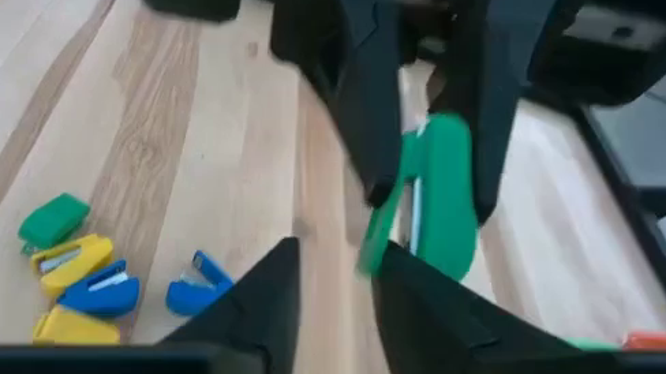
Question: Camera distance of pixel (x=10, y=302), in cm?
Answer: 21.2 centimeters.

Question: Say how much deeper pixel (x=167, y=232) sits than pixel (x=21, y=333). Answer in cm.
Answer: 6.6 centimeters.

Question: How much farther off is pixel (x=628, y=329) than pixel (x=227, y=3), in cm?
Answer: 26.1 centimeters.

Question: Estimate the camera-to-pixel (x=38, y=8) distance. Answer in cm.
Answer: 33.4 centimeters.

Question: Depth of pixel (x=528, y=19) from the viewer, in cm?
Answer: 11.9 centimeters.

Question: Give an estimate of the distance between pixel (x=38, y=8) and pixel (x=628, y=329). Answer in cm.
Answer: 57.3 centimeters.

